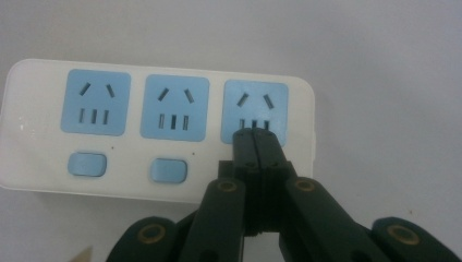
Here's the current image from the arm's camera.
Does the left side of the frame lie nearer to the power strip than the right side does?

yes

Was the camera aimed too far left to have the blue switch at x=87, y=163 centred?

no

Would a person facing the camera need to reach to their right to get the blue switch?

yes

